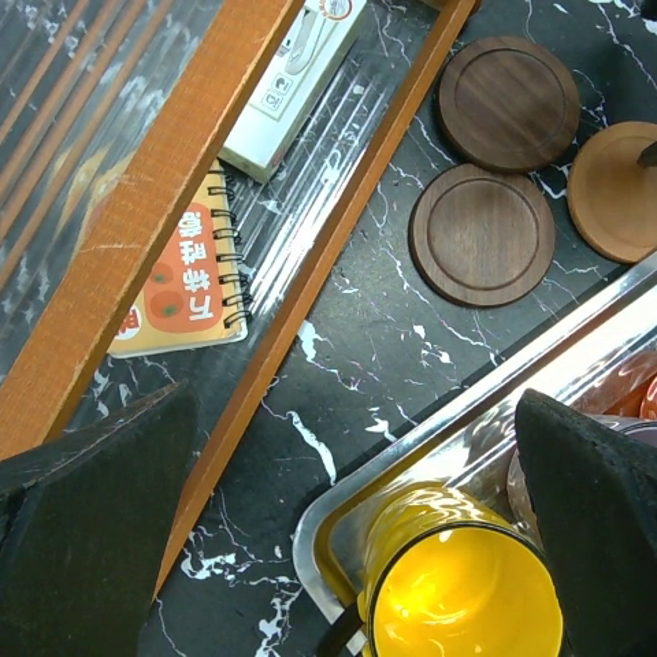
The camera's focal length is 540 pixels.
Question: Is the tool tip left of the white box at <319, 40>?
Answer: nope

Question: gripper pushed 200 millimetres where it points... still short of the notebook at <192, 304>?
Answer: nope

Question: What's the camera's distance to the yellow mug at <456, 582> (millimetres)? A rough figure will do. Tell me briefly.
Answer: 310 millimetres, roughly.

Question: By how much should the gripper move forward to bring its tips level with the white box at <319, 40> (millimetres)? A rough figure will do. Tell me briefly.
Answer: Looks like 222 millimetres.

